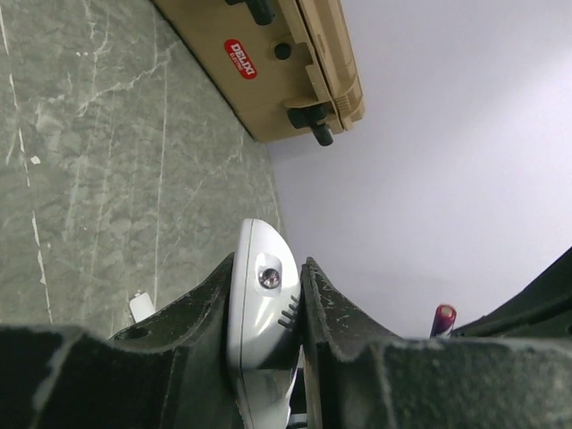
> What depth does the camera see the surface at (495, 210) at? Reply in plain English.
Looking through the camera, the surface at (495, 210) is about 74.6 centimeters away.
> What depth does the camera see the surface at (213, 155) at? Reply in plain English.
Looking through the camera, the surface at (213, 155) is about 56.2 centimeters away.
> What depth does the camera see the surface at (115, 257) at? Reply in plain English.
Looking through the camera, the surface at (115, 257) is about 32.7 centimeters away.
> What depth does the camera see the surface at (389, 222) at? Reply in plain English.
Looking through the camera, the surface at (389, 222) is about 80.1 centimeters away.
> What depth does the camera see the surface at (266, 99) at? Reply in plain English.
Looking through the camera, the surface at (266, 99) is about 64.4 centimeters away.
> What depth does the camera see the surface at (286, 221) at? Reply in plain English.
Looking through the camera, the surface at (286, 221) is about 86.1 centimeters away.
> Judge whether the surface at (308, 281) lies more than 5.3 centimeters away from the camera.
yes
